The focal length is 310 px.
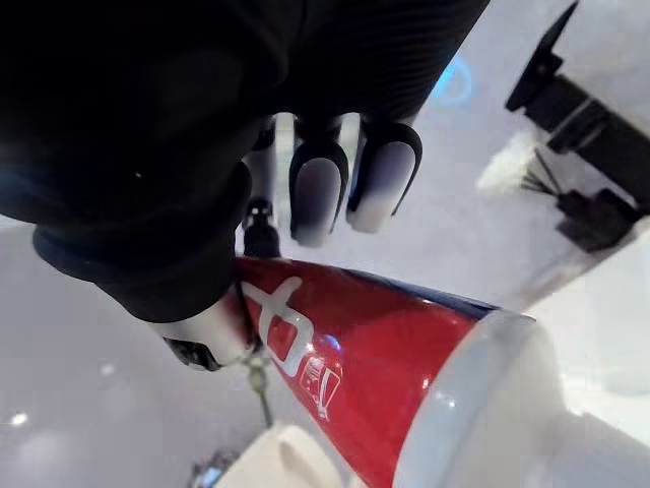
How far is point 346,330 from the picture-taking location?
0.076 metres

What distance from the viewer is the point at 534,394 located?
0.061 meters

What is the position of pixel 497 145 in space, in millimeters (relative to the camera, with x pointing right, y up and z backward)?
(238, 143, -405)

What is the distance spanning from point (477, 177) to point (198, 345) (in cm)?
44.7

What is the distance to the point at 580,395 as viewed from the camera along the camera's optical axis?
29.3 cm

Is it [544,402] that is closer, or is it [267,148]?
[544,402]

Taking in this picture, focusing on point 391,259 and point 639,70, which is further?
point 391,259

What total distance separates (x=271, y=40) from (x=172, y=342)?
8.7 cm

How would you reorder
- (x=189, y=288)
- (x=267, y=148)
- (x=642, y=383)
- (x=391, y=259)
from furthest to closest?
1. (x=391, y=259)
2. (x=642, y=383)
3. (x=267, y=148)
4. (x=189, y=288)

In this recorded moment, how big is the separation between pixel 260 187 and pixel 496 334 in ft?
0.312

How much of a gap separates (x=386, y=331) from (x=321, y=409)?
0.085 ft

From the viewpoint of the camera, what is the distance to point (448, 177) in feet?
1.493

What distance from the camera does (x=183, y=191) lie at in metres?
0.056

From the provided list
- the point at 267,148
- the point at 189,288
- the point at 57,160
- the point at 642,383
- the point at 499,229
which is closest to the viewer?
the point at 57,160

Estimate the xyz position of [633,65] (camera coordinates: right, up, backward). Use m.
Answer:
(0.321, 0.190, -0.300)

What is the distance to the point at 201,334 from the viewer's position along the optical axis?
0.093 m

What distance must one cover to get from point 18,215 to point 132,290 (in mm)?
24

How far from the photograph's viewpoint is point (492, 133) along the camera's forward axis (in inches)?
15.88

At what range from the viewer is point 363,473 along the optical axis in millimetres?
72

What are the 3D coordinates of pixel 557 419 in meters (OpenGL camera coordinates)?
(0.050, -0.034, -0.063)

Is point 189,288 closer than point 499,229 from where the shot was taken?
Yes

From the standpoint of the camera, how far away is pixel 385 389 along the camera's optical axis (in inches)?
2.58

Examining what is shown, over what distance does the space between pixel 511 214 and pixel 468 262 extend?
94mm
